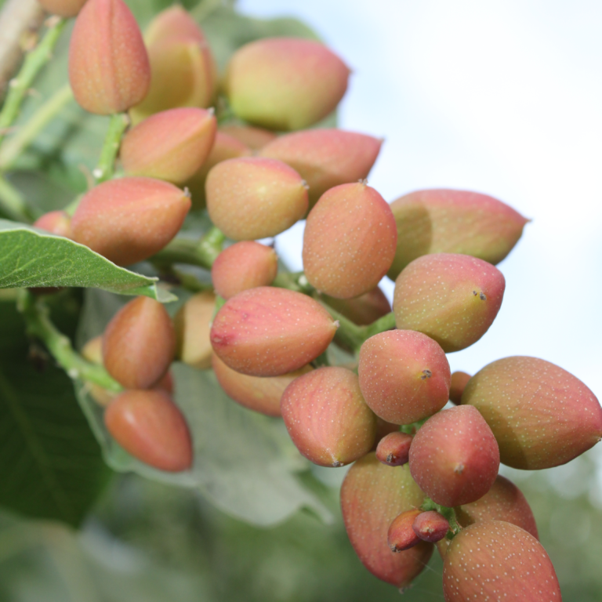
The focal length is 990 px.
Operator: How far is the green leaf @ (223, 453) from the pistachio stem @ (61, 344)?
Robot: 0.055 metres.
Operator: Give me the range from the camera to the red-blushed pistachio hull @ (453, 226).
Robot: 0.163 metres.
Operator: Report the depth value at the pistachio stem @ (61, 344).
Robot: 0.184 metres.
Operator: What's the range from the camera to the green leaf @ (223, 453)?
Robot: 0.224 metres.
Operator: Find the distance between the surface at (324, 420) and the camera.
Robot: 0.140 metres.
